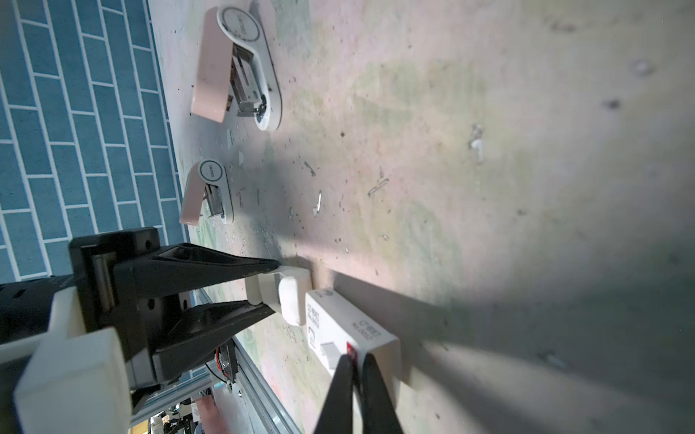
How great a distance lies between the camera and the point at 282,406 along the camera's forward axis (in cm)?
24.3

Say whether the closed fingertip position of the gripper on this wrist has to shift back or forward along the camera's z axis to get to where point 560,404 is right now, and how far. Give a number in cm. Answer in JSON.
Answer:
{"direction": "back", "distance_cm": 3.2}

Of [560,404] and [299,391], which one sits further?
[299,391]

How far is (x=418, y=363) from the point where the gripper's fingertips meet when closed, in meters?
0.03

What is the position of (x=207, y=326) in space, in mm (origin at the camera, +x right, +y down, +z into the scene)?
(-99, 63, 166)

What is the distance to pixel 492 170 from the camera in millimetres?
66

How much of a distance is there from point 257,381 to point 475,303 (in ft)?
1.05

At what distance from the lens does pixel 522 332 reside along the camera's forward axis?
0.07m

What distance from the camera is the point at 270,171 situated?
0.18 meters

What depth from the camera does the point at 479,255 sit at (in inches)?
2.84

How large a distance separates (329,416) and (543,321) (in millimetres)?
60

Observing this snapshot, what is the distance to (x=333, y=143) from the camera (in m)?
0.12

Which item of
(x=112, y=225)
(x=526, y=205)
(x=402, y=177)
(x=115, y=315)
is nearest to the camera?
(x=526, y=205)

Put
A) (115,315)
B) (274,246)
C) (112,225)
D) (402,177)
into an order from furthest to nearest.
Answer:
(112,225), (274,246), (115,315), (402,177)

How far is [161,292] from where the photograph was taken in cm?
13.3

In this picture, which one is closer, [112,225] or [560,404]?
[560,404]

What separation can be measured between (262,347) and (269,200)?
6.46 inches

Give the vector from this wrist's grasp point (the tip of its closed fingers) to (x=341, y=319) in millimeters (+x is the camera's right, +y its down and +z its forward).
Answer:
(-4, -14, 8)

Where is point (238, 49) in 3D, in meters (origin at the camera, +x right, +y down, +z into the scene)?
(-0.068, -0.099, 0.146)

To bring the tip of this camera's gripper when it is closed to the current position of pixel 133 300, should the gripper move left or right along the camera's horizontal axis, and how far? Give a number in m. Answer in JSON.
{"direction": "left", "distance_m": 0.112}

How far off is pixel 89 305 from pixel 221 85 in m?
0.12

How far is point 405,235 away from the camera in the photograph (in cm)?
9.2

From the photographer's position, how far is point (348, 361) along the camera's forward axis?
0.09m

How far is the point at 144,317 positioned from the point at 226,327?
0.140 feet

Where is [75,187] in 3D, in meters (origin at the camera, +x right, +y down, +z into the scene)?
(-0.611, -0.082, 0.538)
